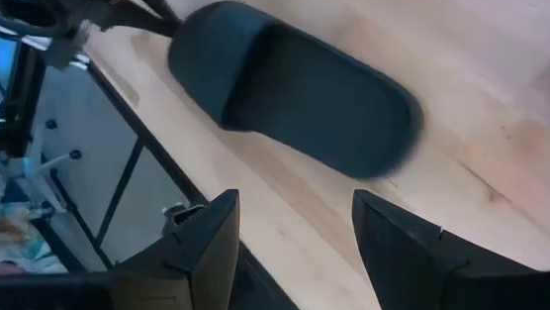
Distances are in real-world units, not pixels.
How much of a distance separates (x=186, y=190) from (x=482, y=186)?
28.1cm

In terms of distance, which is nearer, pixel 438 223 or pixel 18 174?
pixel 438 223

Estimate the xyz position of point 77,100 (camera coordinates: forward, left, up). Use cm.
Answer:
(203.1, 125.6, 34.6)

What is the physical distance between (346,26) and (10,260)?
2.572 metres

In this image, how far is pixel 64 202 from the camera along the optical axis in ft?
7.418

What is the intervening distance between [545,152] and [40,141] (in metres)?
2.889

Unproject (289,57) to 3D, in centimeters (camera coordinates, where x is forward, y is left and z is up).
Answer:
(27.3, -1.2, 8.2)

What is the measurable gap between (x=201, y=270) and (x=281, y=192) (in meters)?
0.233

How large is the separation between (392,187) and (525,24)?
13.0cm

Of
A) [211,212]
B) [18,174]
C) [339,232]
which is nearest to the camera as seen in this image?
[211,212]

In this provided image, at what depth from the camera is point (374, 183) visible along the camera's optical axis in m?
0.248

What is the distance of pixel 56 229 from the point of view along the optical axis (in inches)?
92.22

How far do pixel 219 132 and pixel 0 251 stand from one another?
97.65 inches

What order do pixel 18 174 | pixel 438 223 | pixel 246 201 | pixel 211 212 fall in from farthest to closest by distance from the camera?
pixel 18 174 → pixel 246 201 → pixel 438 223 → pixel 211 212

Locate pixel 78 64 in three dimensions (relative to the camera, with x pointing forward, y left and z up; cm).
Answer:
(46.0, 28.4, 13.0)

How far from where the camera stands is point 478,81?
205 mm

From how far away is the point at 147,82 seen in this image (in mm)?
386

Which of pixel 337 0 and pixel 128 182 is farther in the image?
pixel 128 182

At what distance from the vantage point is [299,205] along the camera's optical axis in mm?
286

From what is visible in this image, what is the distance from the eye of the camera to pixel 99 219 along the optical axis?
6.626 ft

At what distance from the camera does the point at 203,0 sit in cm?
32.7

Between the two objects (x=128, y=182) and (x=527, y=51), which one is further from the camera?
(x=128, y=182)

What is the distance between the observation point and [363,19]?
241mm
